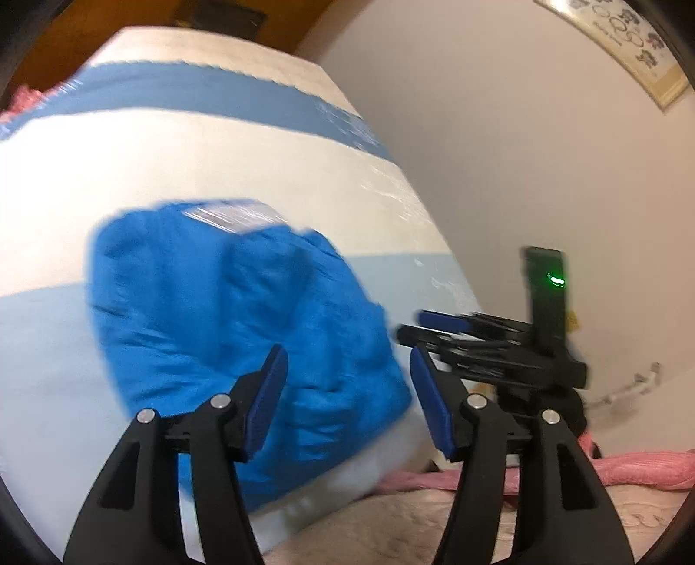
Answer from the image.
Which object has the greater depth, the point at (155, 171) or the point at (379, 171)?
That would be the point at (379, 171).

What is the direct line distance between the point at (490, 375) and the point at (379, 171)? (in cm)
The distance is about 63.6 cm.

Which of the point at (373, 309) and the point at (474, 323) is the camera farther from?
The point at (373, 309) lies farther out.

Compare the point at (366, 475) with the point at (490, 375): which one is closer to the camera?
The point at (490, 375) is closest.

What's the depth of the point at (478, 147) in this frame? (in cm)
100.1 cm.

